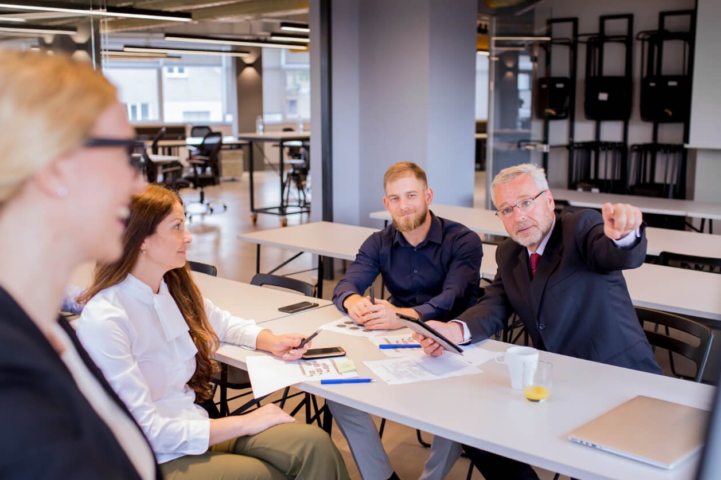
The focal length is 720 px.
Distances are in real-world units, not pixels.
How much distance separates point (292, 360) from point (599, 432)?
1.12 m

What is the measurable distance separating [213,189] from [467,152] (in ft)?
28.9

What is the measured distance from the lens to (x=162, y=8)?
11.9 meters

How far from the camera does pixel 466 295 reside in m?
3.26

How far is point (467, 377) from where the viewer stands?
2343 mm

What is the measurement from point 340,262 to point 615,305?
16.6 ft

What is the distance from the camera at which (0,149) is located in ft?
2.51

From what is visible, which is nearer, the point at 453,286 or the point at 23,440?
the point at 23,440

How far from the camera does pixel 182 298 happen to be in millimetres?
2464

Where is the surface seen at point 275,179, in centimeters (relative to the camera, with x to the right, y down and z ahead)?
(-189, -135, 1613)

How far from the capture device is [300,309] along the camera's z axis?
10.8 ft

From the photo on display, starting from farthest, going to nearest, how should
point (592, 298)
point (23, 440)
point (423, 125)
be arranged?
point (423, 125), point (592, 298), point (23, 440)

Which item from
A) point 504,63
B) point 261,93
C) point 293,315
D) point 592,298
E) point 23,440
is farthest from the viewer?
point 261,93

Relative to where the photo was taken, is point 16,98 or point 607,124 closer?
point 16,98

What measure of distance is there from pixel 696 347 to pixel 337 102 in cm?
475

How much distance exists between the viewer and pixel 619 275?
259 cm

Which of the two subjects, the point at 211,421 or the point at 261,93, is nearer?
the point at 211,421

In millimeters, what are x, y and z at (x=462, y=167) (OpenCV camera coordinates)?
(982, -702, 7006)

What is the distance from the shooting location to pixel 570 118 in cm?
1030

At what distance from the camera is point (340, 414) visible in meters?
2.73

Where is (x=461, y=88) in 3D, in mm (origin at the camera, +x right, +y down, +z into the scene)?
(959, -1441, 6881)

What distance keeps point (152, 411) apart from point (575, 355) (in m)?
1.49

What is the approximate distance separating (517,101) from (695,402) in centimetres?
664
